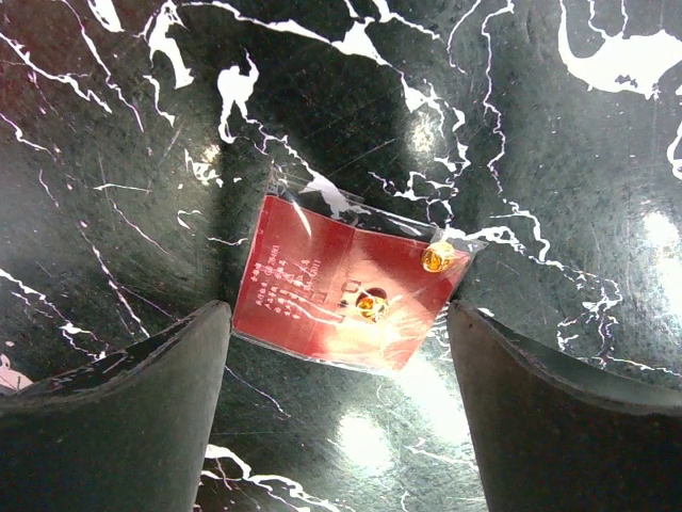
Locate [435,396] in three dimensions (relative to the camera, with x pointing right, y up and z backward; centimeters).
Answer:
(3.8, -5.8, -17.7)

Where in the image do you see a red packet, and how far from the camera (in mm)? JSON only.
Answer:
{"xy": [321, 268], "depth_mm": 138}

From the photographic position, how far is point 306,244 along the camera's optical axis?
0.134 meters

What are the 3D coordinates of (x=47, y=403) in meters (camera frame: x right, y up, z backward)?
(-0.045, -0.022, -0.063)

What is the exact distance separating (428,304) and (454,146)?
56mm

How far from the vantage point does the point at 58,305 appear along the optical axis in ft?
0.497

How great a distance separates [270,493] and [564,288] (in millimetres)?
180

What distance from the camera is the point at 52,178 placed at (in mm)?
125

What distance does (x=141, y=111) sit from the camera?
11.4 centimetres

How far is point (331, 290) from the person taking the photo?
0.467ft

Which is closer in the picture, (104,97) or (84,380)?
(84,380)

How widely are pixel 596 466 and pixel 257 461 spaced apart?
175mm

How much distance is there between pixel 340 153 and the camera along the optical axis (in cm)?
12.0

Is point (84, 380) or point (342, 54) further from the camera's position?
point (342, 54)

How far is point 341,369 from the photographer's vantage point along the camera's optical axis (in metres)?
0.169

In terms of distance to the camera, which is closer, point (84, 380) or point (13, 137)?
point (84, 380)

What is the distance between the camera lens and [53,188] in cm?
12.6

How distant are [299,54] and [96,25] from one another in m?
0.051
